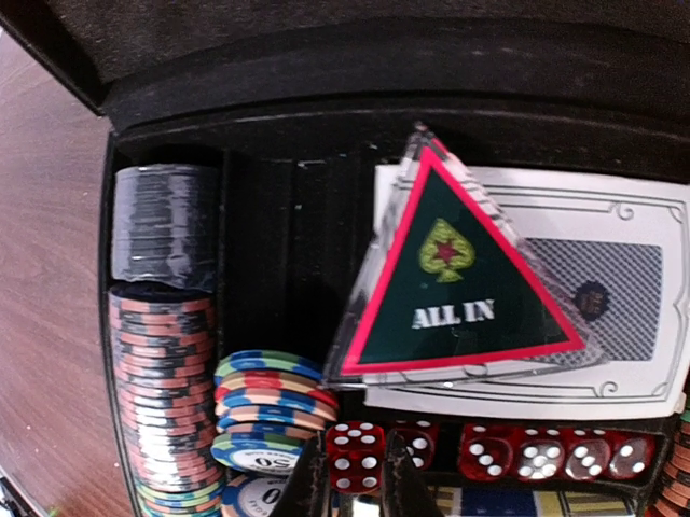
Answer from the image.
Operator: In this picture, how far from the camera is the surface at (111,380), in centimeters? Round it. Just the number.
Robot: 11
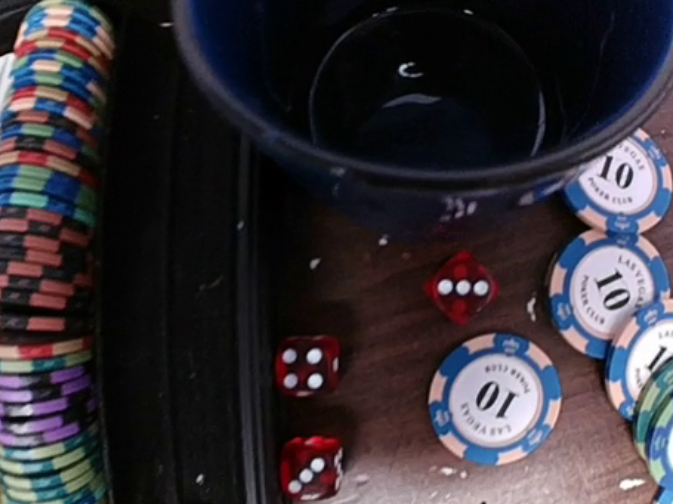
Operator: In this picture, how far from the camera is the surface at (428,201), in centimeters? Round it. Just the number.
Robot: 7
